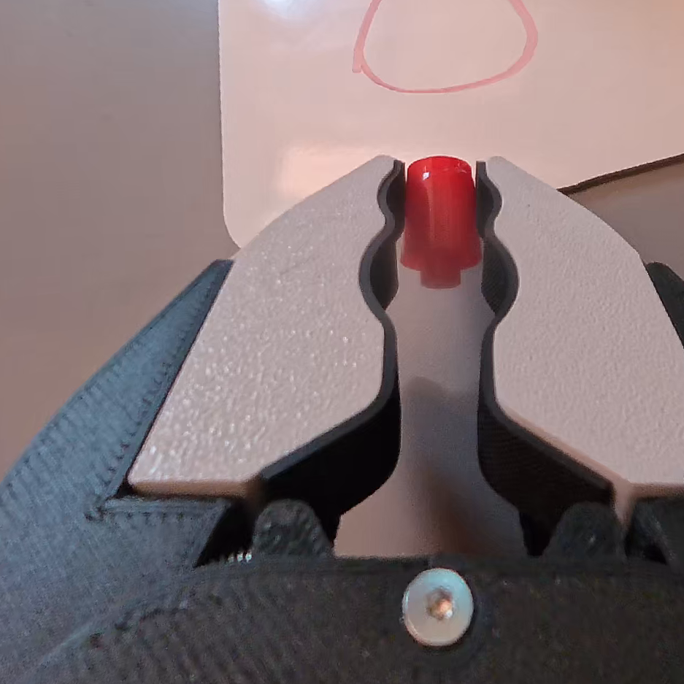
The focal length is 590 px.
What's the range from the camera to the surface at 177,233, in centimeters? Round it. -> Somewhere near 20 centimeters.
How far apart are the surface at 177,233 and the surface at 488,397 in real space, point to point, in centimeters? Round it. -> Estimated: 15 centimeters.
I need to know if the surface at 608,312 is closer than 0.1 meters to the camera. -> yes
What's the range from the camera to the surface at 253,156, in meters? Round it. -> It's about 0.19 meters away.
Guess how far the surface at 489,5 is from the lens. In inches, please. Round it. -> I'd say 6 inches.
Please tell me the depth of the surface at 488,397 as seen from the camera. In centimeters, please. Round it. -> Depth: 8 centimeters.
